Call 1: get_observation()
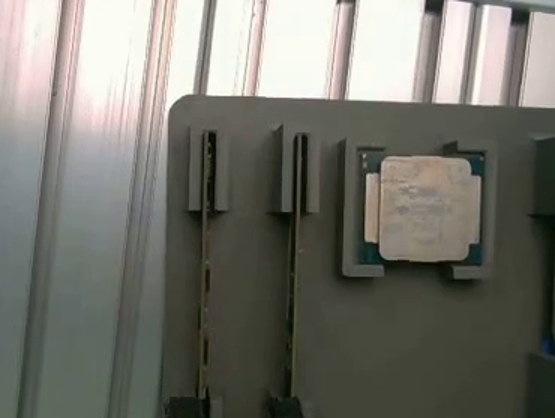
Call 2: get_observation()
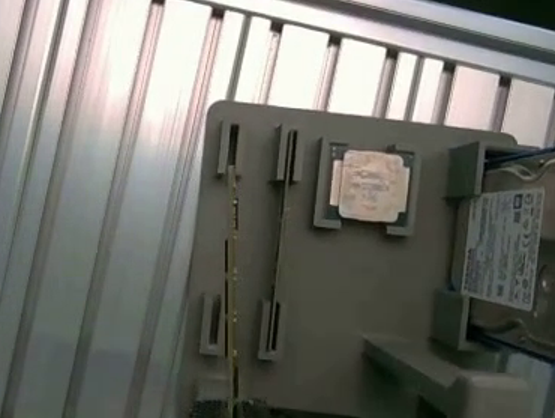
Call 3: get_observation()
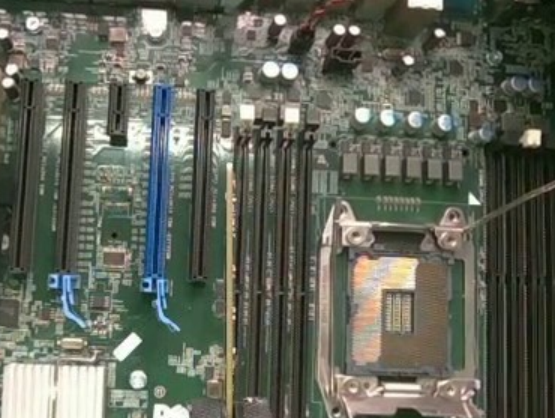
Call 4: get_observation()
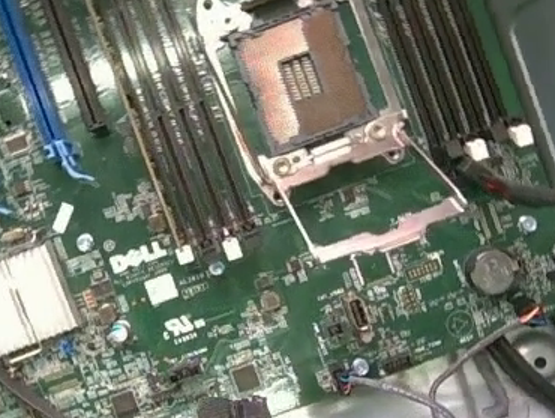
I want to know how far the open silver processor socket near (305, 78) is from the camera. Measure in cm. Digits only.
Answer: 27.9
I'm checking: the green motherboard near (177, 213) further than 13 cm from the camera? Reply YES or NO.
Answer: YES
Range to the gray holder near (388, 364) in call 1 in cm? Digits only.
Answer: 26.2
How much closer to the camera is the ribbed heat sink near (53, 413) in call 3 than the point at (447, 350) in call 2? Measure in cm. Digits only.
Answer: 15.3
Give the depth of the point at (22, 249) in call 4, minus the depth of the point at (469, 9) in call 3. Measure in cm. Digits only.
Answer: -5.2
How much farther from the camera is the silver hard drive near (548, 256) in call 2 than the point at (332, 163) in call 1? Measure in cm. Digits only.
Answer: 4.2
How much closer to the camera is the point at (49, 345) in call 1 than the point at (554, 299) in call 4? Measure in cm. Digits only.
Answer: 4.4
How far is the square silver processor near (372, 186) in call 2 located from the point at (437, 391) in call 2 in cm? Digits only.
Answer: 14.1
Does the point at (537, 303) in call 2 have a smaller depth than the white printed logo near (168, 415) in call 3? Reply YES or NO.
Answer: NO
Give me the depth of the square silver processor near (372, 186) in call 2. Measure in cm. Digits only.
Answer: 38.3
